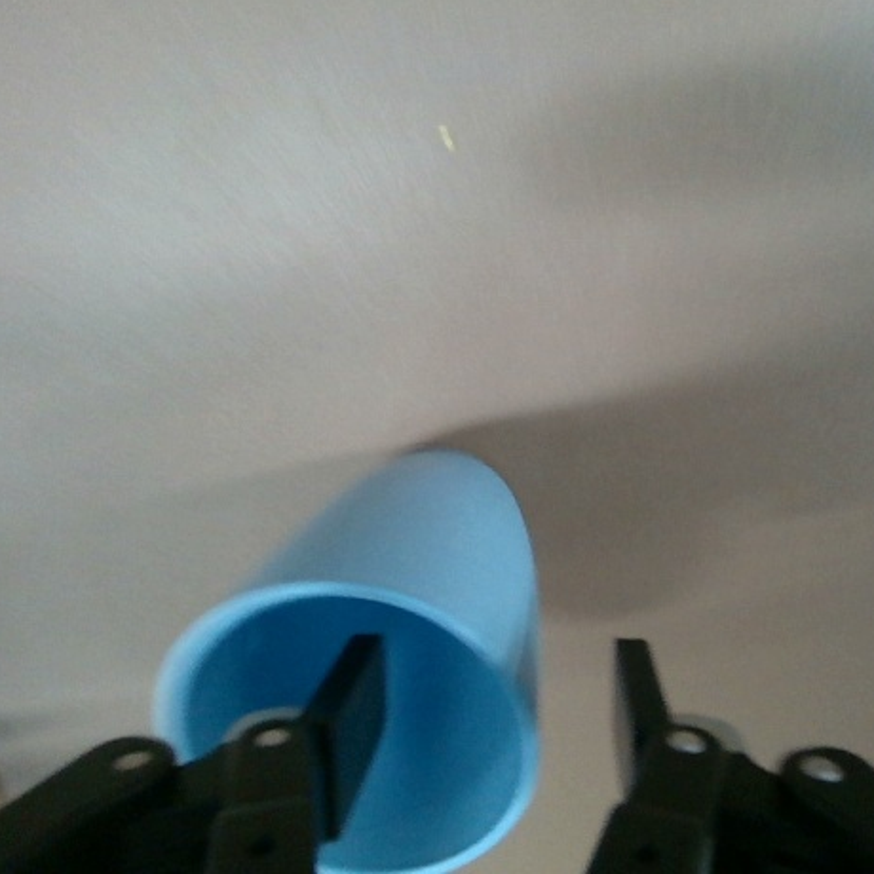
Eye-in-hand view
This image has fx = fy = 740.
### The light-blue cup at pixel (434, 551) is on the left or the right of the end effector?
In this image, the light-blue cup at pixel (434, 551) sits on the gripper's left.

